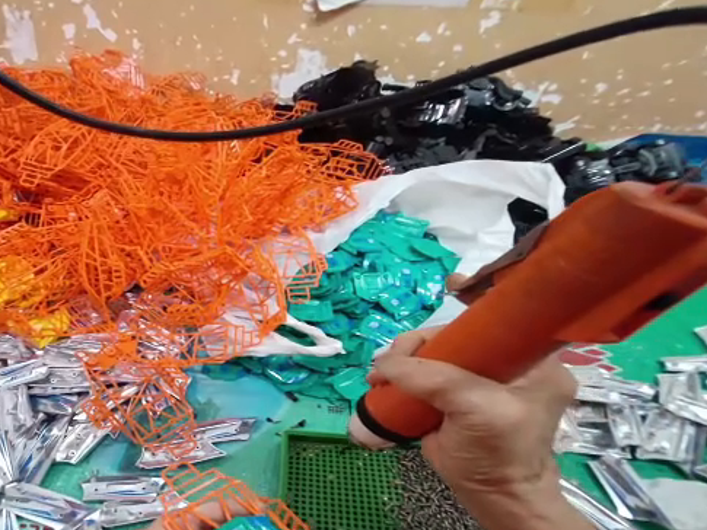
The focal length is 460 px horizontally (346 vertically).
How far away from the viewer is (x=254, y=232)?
0.454 meters

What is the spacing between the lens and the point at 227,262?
0.395 m

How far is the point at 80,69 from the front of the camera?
0.637m

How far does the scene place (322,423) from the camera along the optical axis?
0.357 metres

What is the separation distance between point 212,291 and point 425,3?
635 millimetres

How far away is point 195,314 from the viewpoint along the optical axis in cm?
42.0

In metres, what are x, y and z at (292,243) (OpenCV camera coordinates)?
(-0.061, -0.027, 0.459)

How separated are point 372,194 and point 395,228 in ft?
0.188

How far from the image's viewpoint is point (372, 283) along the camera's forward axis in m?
0.476

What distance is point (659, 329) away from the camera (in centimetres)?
54.2

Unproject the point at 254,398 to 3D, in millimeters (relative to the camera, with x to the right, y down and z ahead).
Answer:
(-81, 148, 365)

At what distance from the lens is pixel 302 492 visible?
0.288m

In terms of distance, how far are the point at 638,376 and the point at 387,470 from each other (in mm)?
275

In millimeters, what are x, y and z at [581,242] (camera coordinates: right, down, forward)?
(71, -8, 181)

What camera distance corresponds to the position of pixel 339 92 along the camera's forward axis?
720 mm
